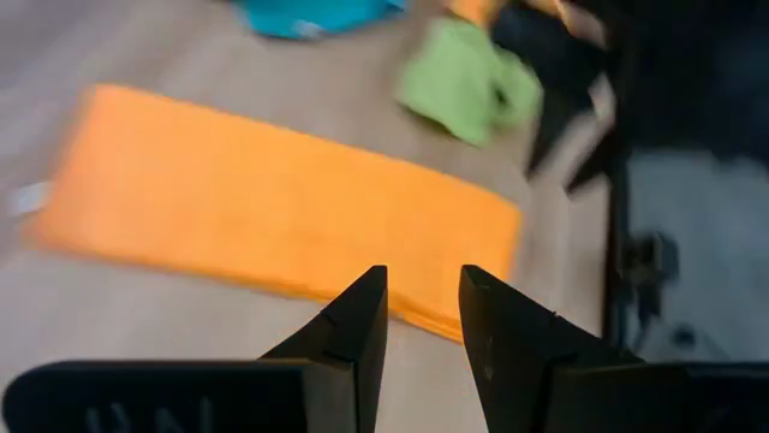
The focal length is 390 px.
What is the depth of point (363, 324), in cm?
7.1
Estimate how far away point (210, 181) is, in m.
0.330
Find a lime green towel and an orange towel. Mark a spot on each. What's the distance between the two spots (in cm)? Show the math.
Lime green towel: at (471, 88), depth ≈ 42.7 cm
Orange towel: at (196, 190), depth ≈ 32.3 cm
Difference across the image ≈ 27.9 cm
Depth difference = 42.7 - 32.3 = 10.4 cm
Straight-line distance = √(difference across the image² + depth difference²) = √(27.9² + 10.4²) = 29.8 cm
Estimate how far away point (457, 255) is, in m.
0.356
